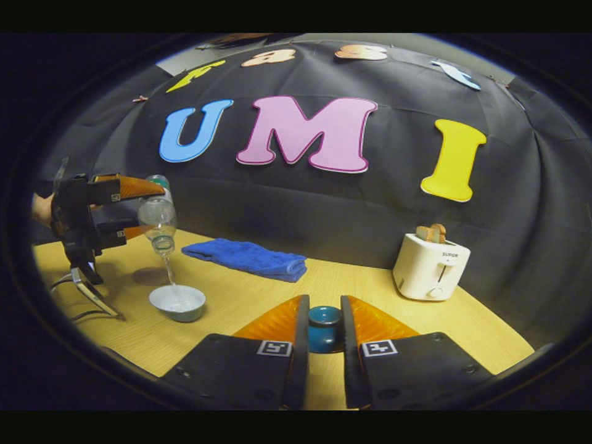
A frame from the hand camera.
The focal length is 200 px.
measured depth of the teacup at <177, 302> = 24.9 cm.
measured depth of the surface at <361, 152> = 49.5 cm.
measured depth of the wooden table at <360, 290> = 39.7 cm.
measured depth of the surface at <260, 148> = 57.2 cm.
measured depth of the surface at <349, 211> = 53.3 cm.
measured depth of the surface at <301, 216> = 57.6 cm.
